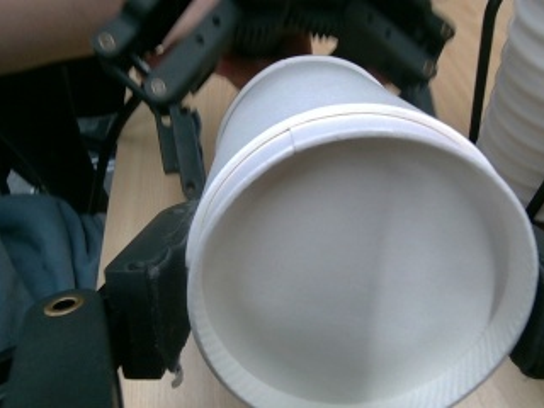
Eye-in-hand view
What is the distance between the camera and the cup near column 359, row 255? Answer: 6.7 cm
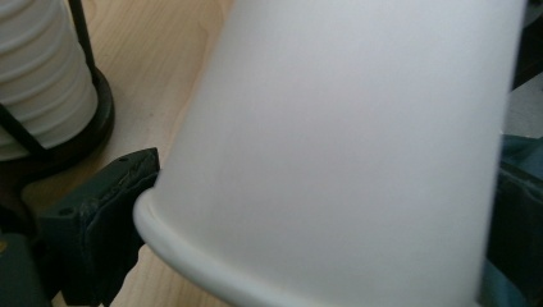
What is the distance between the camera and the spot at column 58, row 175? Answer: 17.1 cm
